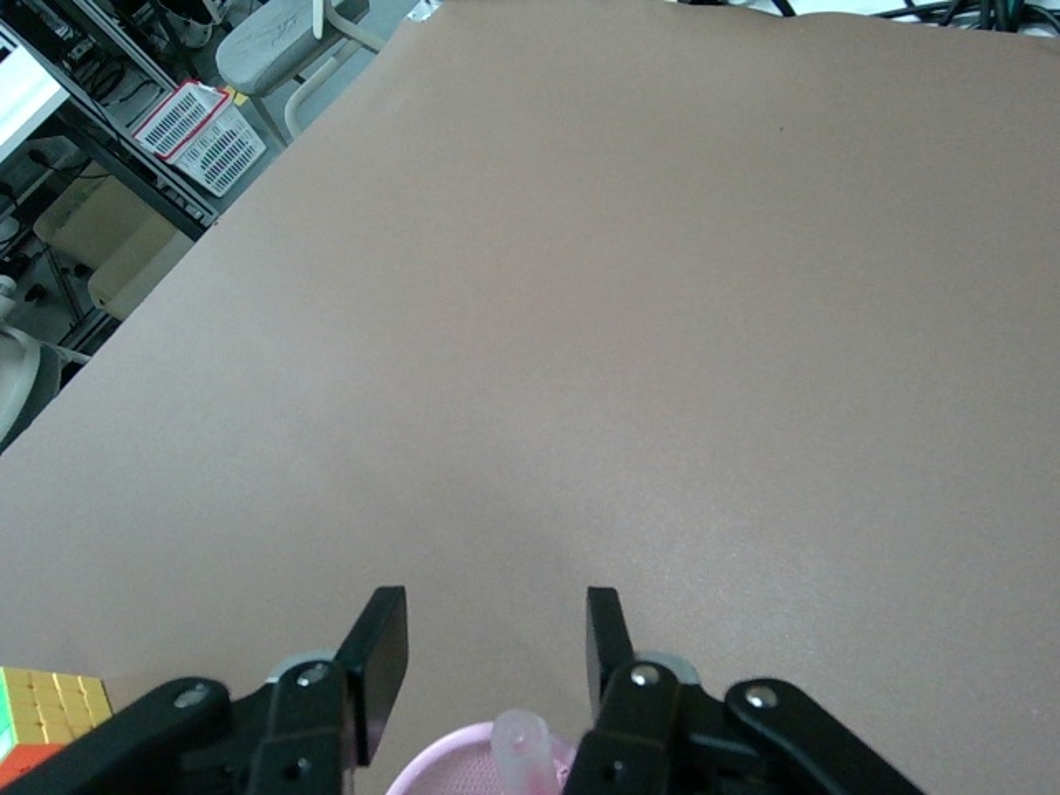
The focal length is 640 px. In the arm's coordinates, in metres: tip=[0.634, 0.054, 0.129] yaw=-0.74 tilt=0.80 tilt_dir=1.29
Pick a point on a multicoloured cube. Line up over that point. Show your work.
Multicoloured cube: at (45, 708)
Spot straight below the gripper: (646, 720)
Offset right in the image ~ -0.324 m
Offset up in the image ~ 0.024 m
Image right, in the arm's axes = (cos(yaw), sin(yaw)) = (cos(-0.74), sin(-0.74)) = (0.738, -0.674)
Image up, in the arm's axes = (-sin(yaw), cos(yaw)) = (0.674, 0.738)
Move = offset right * image right + offset up * image up = -0.324 * (0.738, -0.674) + 0.024 * (0.674, 0.738) = (-0.223, 0.236) m
New position = tip + move = (0.634, 0.054) + (-0.223, 0.236) = (0.411, 0.290) m
Length of the move = sqrt((-0.223)**2 + 0.236**2) = 0.325 m
Already lined up (within 0.02 m)? 0.325 >= 0.02, so no
